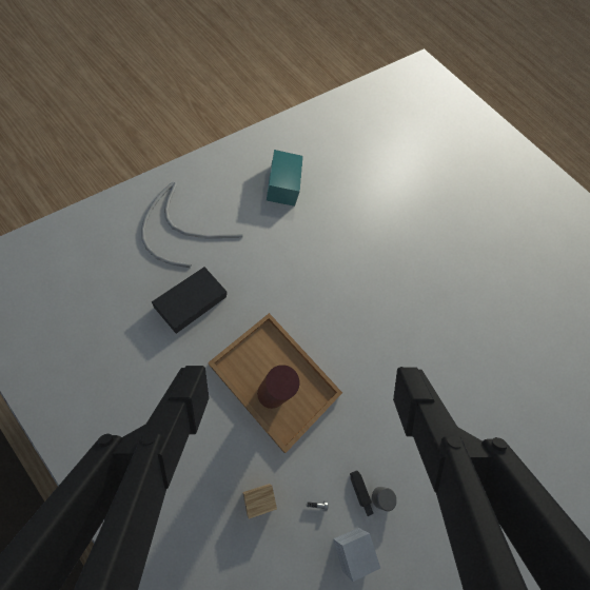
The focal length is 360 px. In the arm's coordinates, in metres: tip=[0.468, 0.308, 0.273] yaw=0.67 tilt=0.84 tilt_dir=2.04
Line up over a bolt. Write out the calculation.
Bolt: at (318, 505)
Where the gripper would land, going straight down: (245, 426)
Gap right in the picture ~ 0.093 m
Gap up in the picture ~ -0.088 m
Picture right, in the arm's axes = (cos(yaw), sin(yaw)) = (cos(0.67), sin(0.67)) = (0.784, 0.621)
Picture up, in the arm's axes = (-sin(yaw), cos(yaw)) = (-0.621, 0.784)
Move = gap right * picture right + gap up * picture up = 0.093 * (0.784, 0.621) + (-0.088) * (-0.621, 0.784) = (0.128, -0.011) m
New position = tip + move = (0.468, 0.308) + (0.128, -0.011) = (0.596, 0.297) m
Distance to move = sqrt(0.128**2 + (-0.011)**2) = 0.128 m
Lined up before moving (within 0.02 m)? 0.128 >= 0.02, so no
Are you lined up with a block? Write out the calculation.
Block: at (259, 500)
Where the gripper would land, going straight down: (245, 426)
Gap right in the picture ~ 0.019 m
Gap up in the picture ~ -0.081 m
Picture right, in the arm's axes = (cos(yaw), sin(yaw)) = (cos(0.67), sin(0.67)) = (0.784, 0.621)
Picture up, in the arm's axes = (-sin(yaw), cos(yaw)) = (-0.621, 0.784)
Move = gap right * picture right + gap up * picture up = 0.019 * (0.784, 0.621) + (-0.081) * (-0.621, 0.784) = (0.065, -0.052) m
New position = tip + move = (0.468, 0.308) + (0.065, -0.052) = (0.533, 0.256) m
Distance to move = sqrt(0.065**2 + (-0.052)**2) = 0.083 m
Lined up (within 0.02 m)? 0.083 >= 0.02, so no
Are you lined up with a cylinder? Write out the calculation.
Cylinder: at (278, 387)
Where the gripper would land, going straight down: (245, 426)
Gap right in the picture ~ 0.028 m
Gap up in the picture ~ 0.038 m
Picture right, in the arm's axes = (cos(yaw), sin(yaw)) = (cos(0.67), sin(0.67)) = (0.784, 0.621)
Picture up, in the arm's axes = (-sin(yaw), cos(yaw)) = (-0.621, 0.784)
Move = gap right * picture right + gap up * picture up = 0.028 * (0.784, 0.621) + 0.038 * (-0.621, 0.784) = (-0.002, 0.047) m
New position = tip + move = (0.468, 0.308) + (-0.002, 0.047) = (0.466, 0.355) m
Distance to move = sqrt((-0.002)**2 + 0.047**2) = 0.047 m
Lined up (within 0.02 m)? 0.047 >= 0.02, so no
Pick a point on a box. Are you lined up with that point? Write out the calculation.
Box: at (190, 299)
Where the gripper would land, going straight down: (245, 426)
Gap right in the picture ~ -0.088 m
Gap up in the picture ~ 0.163 m
Picture right, in the arm's axes = (cos(yaw), sin(yaw)) = (cos(0.67), sin(0.67)) = (0.784, 0.621)
Picture up, in the arm's axes = (-sin(yaw), cos(yaw)) = (-0.621, 0.784)
Move = gap right * picture right + gap up * picture up = -0.088 * (0.784, 0.621) + 0.163 * (-0.621, 0.784) = (-0.170, 0.073) m
New position = tip + move = (0.468, 0.308) + (-0.170, 0.073) = (0.298, 0.381) m
Distance to move = sqrt((-0.170)**2 + 0.073**2) = 0.185 m
Lined up (within 0.02 m)? 0.185 >= 0.02, so no
